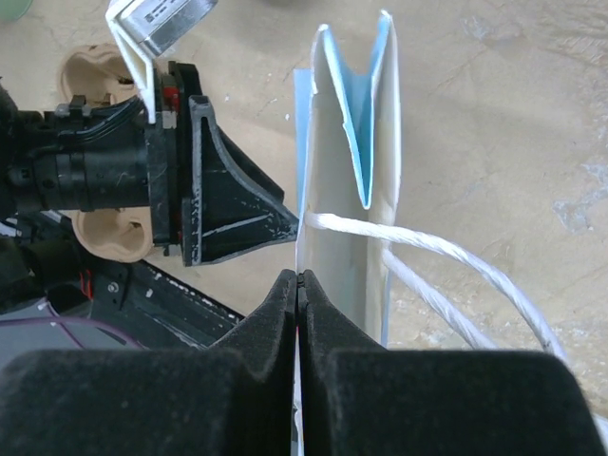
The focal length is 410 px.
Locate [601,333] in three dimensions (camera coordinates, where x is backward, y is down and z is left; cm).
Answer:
(-35.5, 9.2, -25.9)

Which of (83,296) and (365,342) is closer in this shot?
(365,342)

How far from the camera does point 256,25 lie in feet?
1.334

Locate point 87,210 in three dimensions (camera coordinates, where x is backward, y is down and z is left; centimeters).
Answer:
(-23.5, -1.0, 12.4)

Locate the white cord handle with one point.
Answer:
(433, 242)

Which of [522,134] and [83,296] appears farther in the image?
[83,296]

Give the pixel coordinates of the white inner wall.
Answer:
[332, 142]

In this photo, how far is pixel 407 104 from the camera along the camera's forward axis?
0.373m

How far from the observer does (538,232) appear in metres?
0.357

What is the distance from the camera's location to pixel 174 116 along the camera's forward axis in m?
0.212

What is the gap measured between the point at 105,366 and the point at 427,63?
382 mm

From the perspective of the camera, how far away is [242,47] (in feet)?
1.366

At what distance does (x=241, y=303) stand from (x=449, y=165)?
274mm

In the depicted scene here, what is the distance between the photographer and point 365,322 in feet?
0.662

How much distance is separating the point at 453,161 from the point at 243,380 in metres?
0.367

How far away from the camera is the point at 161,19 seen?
0.633 feet

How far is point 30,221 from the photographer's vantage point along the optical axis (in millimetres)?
565

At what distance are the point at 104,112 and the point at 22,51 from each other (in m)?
0.426

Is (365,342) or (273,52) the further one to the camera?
(273,52)
